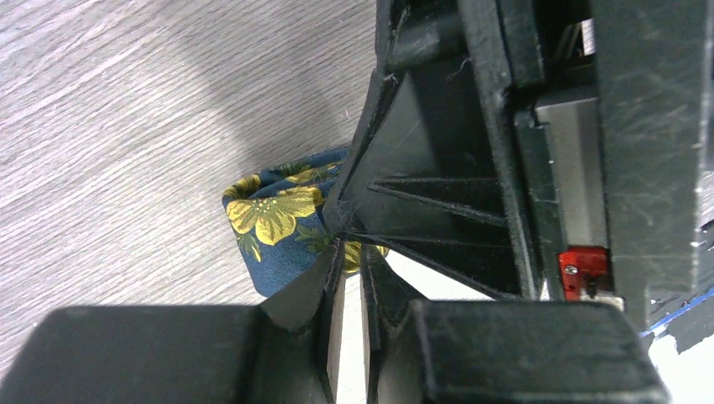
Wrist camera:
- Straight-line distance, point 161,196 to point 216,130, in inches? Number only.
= 1.6
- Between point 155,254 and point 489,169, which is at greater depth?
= point 155,254
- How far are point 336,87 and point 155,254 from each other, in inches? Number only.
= 4.8
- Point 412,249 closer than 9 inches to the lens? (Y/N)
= Y
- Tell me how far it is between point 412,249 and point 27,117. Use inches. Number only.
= 6.6
